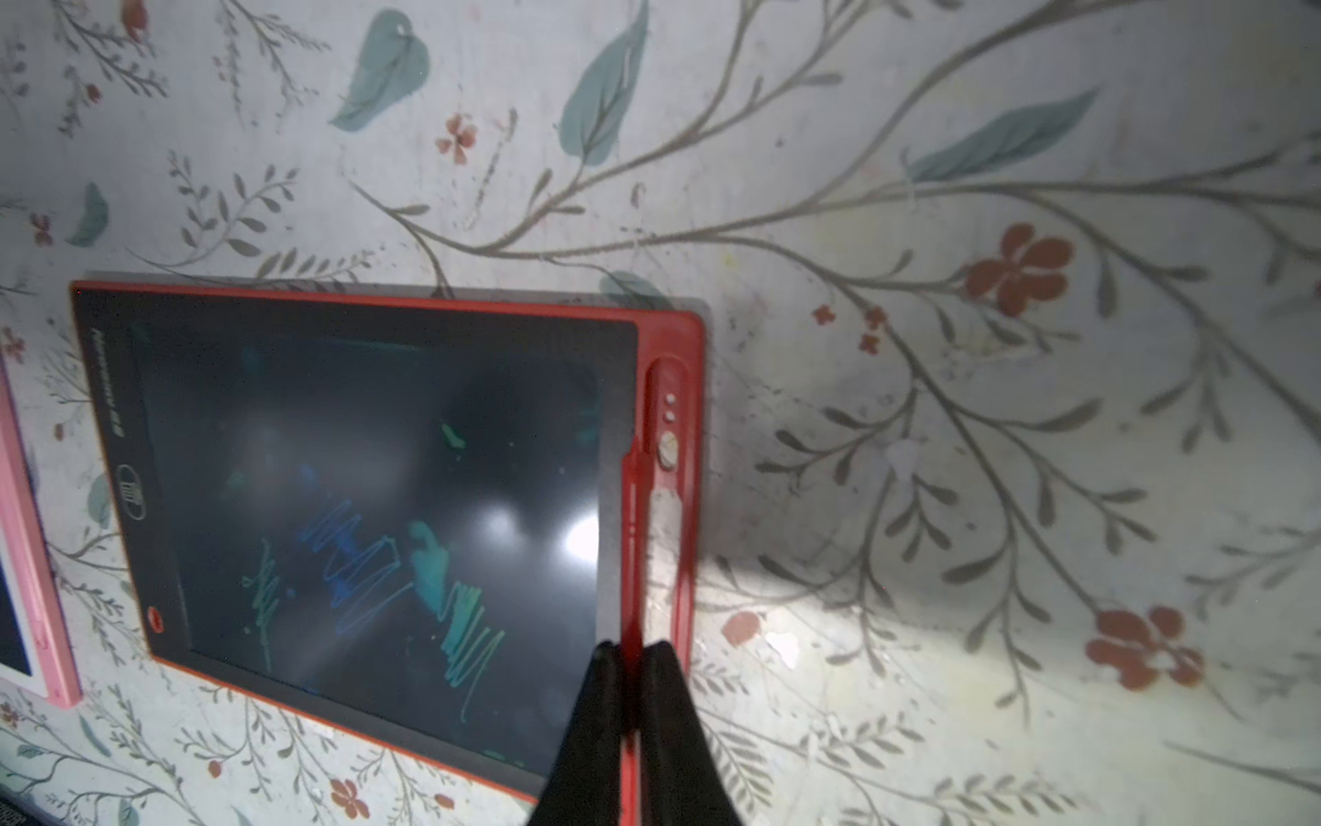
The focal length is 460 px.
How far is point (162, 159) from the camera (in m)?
0.141
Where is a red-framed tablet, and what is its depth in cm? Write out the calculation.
Position in the image: (387, 471)
Endpoints: (366, 737), (389, 296)
Apparent size = √((389 − 366)² + (737 − 296)²) = 442 px
Physical size ≈ 14.1 cm
Distance from the camera = focal length × physical size / apparent size = 460 × 14.1 / 442 = 14.7 cm
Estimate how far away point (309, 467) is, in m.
0.143
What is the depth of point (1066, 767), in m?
0.101
